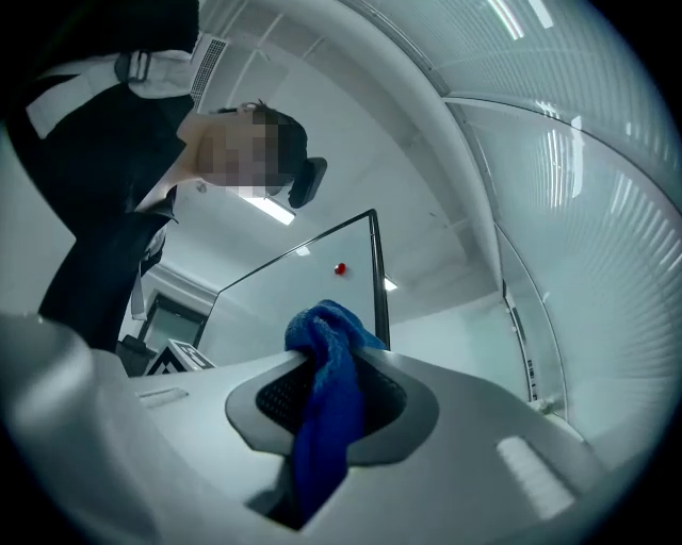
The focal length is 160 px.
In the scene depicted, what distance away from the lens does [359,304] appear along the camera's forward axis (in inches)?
11.68

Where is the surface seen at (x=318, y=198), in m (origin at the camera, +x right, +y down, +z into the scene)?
(-0.274, -1.026, 2.200)

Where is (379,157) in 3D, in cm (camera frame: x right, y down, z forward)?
(51.7, -137.2, 169.7)

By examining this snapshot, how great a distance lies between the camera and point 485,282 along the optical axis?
223.9cm

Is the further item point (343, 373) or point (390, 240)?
point (390, 240)

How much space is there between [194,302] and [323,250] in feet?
8.512

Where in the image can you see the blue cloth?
(323, 425)

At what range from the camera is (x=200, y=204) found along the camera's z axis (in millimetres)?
2181

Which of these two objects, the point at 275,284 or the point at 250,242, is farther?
the point at 250,242

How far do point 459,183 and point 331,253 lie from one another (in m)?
1.880

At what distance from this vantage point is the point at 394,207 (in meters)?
2.193

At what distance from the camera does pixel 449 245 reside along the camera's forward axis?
258.0 centimetres

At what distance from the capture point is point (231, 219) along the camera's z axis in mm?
2452

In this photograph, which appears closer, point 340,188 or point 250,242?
point 340,188

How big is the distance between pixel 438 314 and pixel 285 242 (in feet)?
10.349

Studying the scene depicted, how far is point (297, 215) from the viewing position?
242.4 cm

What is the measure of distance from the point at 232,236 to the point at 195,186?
123.4 cm

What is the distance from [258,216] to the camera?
7.859 ft
